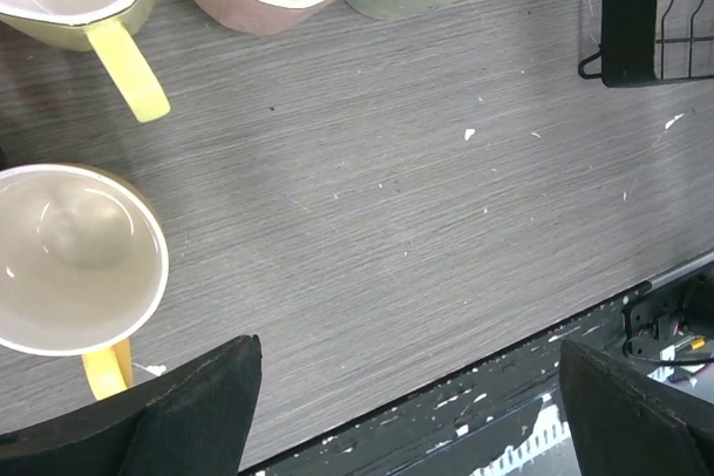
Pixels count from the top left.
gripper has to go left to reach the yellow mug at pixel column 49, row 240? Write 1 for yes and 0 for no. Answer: 1
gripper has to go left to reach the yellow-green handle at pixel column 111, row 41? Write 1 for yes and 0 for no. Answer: 1
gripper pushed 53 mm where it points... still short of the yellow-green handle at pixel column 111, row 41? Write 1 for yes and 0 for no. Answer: 1
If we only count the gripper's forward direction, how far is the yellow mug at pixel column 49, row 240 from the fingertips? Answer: 0.119 m or so.
